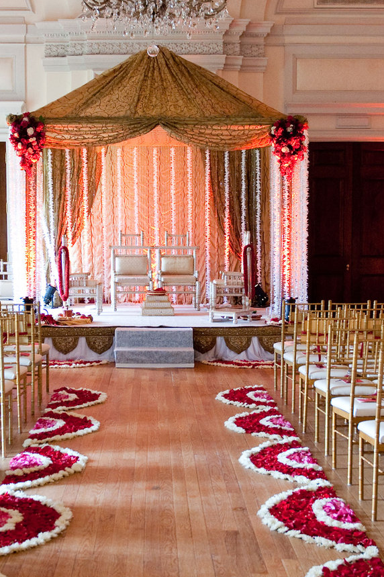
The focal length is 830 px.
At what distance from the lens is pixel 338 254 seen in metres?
12.6

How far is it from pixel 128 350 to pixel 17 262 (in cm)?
309

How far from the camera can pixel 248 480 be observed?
508 centimetres

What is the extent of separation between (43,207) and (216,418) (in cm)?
614

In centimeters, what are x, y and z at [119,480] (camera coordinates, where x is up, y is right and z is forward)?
(-117, -44, 502)

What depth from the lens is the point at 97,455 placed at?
220 inches

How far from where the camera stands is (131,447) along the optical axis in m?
5.81

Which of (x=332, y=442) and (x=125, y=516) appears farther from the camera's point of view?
(x=332, y=442)

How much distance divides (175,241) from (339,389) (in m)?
6.91

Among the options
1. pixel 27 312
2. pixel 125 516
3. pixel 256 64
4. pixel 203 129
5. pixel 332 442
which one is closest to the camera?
pixel 125 516

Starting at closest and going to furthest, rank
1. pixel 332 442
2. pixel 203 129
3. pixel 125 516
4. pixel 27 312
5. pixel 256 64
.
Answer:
pixel 125 516 → pixel 332 442 → pixel 27 312 → pixel 203 129 → pixel 256 64

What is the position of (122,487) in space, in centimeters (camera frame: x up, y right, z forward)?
(-118, -41, 488)

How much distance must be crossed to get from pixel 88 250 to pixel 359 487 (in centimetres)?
791

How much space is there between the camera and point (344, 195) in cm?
1248

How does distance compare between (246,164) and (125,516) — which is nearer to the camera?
(125,516)

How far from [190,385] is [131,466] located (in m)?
3.01

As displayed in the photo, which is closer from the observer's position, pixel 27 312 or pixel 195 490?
pixel 195 490

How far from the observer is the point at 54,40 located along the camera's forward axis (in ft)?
39.4

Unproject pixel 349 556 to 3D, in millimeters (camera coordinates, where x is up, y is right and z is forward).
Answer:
(-1241, 728, 3861)

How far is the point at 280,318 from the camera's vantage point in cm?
1090

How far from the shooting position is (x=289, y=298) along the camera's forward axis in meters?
10.6

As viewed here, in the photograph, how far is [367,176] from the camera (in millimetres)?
12478

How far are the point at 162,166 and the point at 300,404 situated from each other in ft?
20.3
